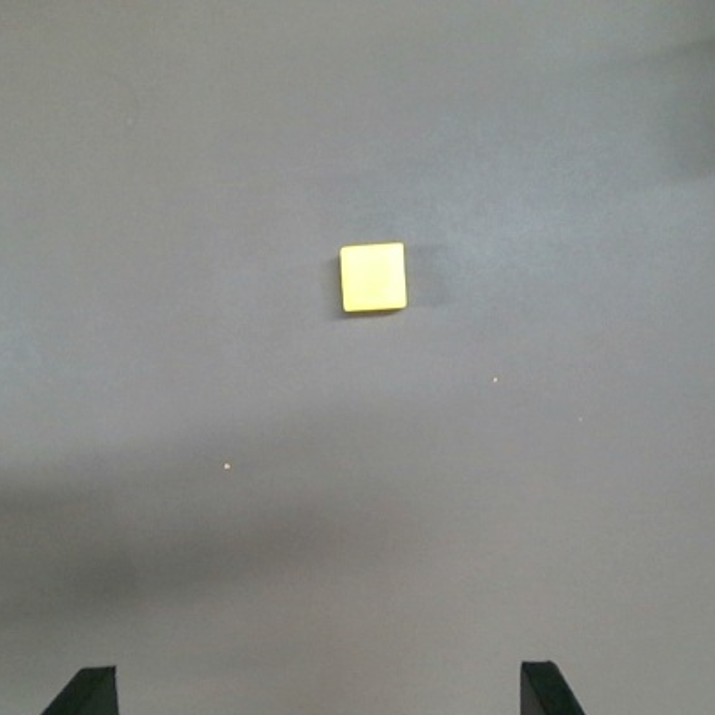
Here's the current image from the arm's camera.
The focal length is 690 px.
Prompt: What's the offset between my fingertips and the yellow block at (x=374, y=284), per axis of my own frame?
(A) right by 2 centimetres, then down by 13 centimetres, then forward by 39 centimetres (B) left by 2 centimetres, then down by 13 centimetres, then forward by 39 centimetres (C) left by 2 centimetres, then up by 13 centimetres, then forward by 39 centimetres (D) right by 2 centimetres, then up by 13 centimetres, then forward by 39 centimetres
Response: (D) right by 2 centimetres, then up by 13 centimetres, then forward by 39 centimetres

